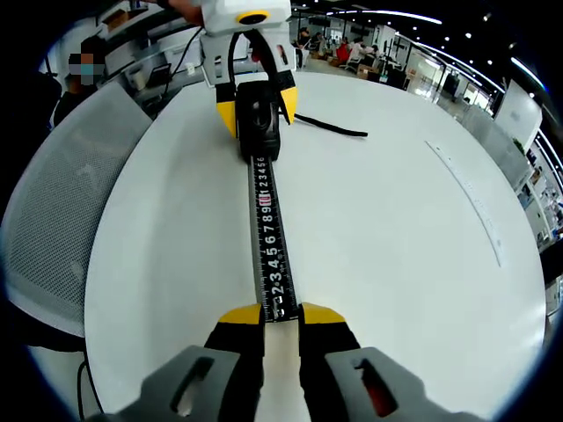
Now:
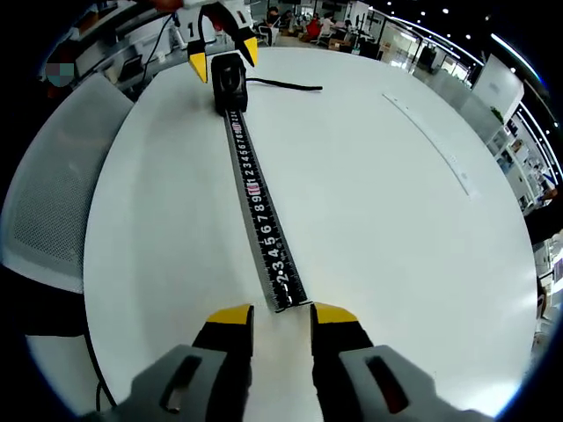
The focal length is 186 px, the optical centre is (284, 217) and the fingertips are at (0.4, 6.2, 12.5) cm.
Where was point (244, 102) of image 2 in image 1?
[275, 150]
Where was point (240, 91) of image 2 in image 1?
[271, 135]
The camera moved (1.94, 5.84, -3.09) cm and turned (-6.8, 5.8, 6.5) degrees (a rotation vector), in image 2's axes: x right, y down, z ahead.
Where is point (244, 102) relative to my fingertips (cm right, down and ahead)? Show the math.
Same point in image 1: (275, 150)
Lens distortion: too large to triangulate
Depth by eye: about 21.7 cm
Right of the camera: about -5.6 cm
Down from the camera: about -15.9 cm
From the fingertips = (right, down, depth) - fingertips = (-5.6, -15.9, 21.7) - (0.4, 6.2, 12.5) = (-6.0, -22.1, 9.2) cm
Between the fingers? no
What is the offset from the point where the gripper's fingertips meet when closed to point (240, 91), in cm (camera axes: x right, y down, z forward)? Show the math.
Same point in image 1: (271, 135)
Lens distortion: too large to triangulate
Depth by eye: about 20.4 cm
Right of the camera: about -5.9 cm
Down from the camera: about -16.9 cm
From the fingertips = (right, down, depth) - fingertips = (-5.9, -16.9, 20.4) - (0.4, 6.2, 12.5) = (-6.3, -23.1, 7.9) cm
Between the fingers? no
